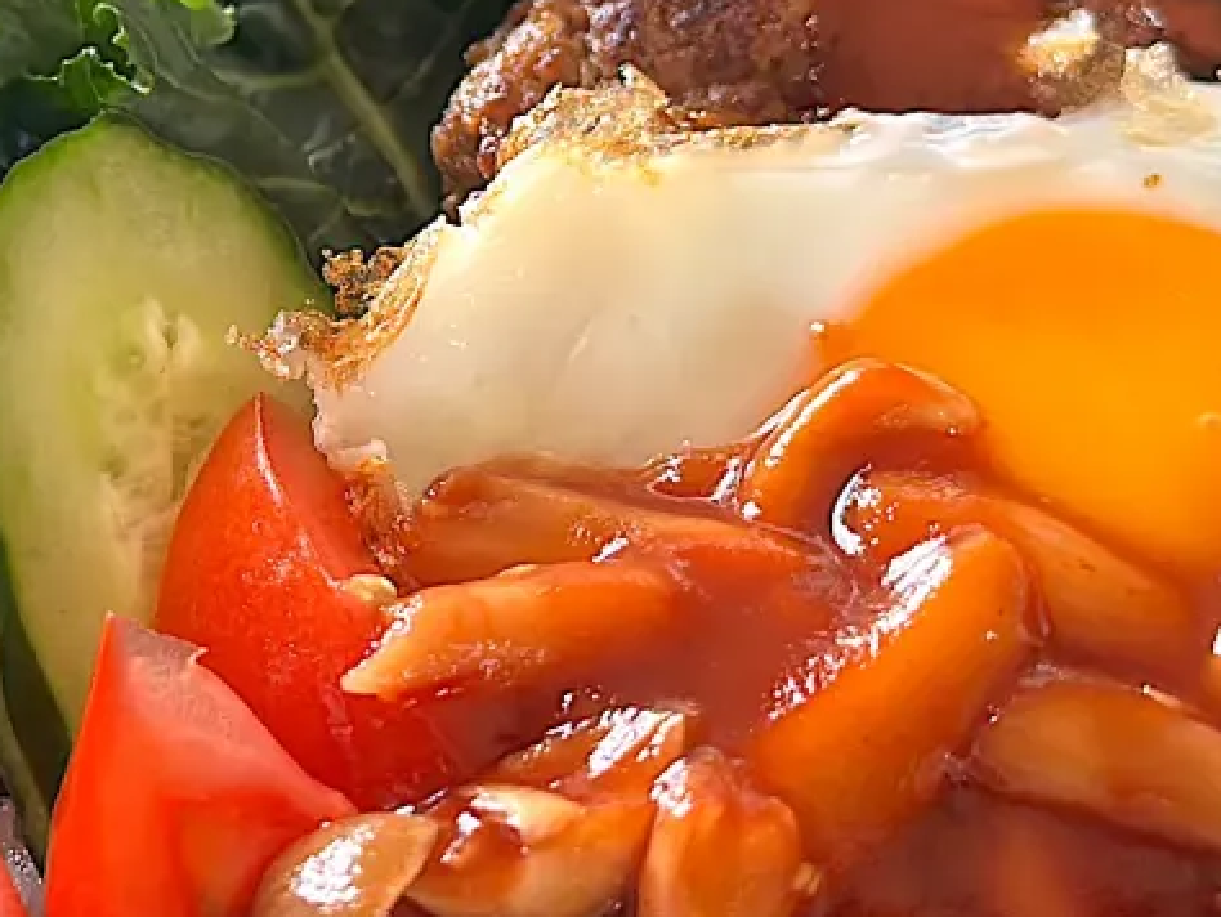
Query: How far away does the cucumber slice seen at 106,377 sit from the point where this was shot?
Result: 36.2 centimeters.
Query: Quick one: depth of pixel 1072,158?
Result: 36.0 centimeters.
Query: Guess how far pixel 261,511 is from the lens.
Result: 34.3 centimeters.
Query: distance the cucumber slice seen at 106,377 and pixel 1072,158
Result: 8.9 centimeters.
